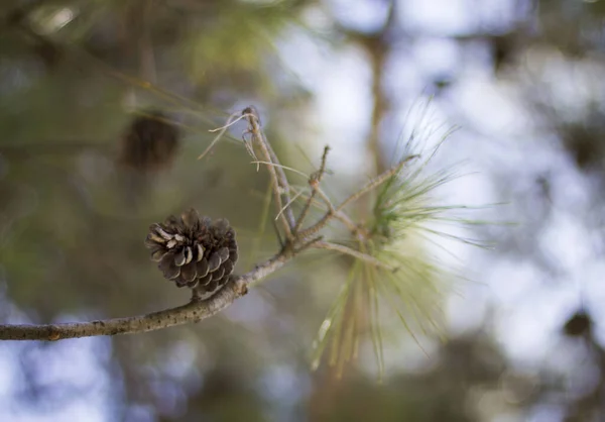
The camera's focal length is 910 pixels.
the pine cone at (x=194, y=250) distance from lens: 21.1in
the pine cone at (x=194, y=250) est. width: 2.1in
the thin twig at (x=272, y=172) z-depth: 22.1in
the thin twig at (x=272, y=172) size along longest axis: 3.5in
